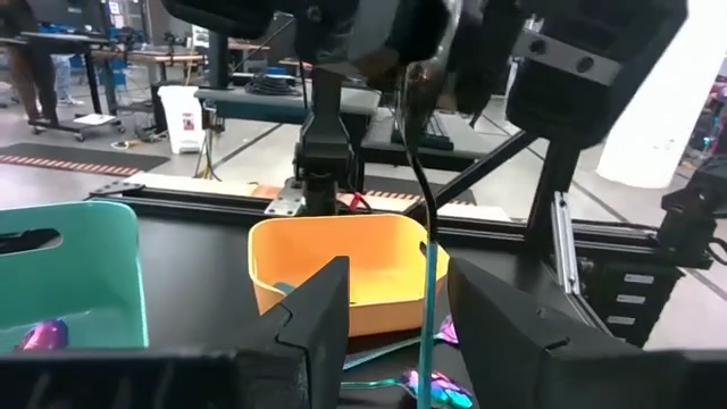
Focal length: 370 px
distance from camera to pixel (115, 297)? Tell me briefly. Close to 36.6 centimeters.
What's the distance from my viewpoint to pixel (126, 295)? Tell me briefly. 36.2 centimeters, roughly.
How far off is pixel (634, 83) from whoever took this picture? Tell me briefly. Maybe 14.3 centimeters.
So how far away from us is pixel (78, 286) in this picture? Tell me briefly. Close to 35.4 centimeters.
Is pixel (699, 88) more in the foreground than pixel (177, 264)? no
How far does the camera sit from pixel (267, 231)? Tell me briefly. Looks like 42.2 centimeters.
